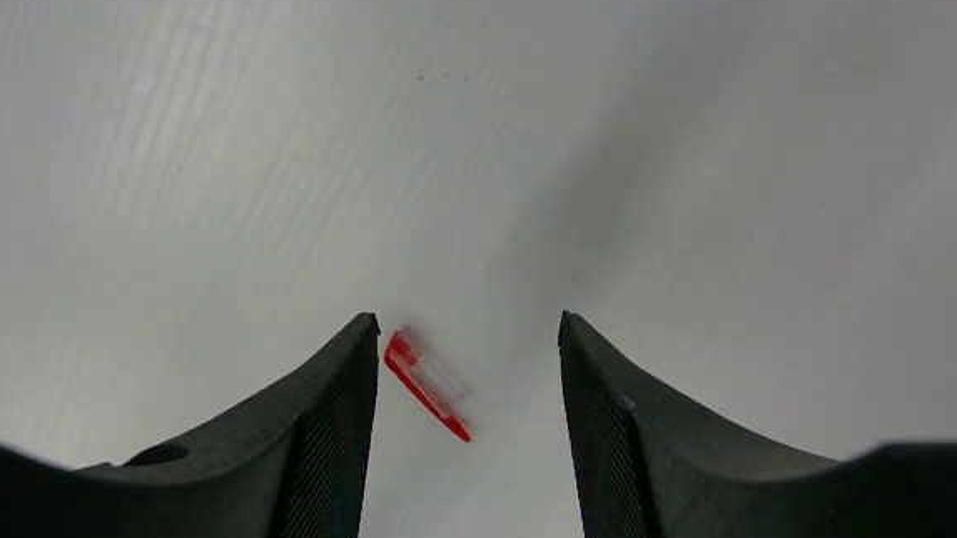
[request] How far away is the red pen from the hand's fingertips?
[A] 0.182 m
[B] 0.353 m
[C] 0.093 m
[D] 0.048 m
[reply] C
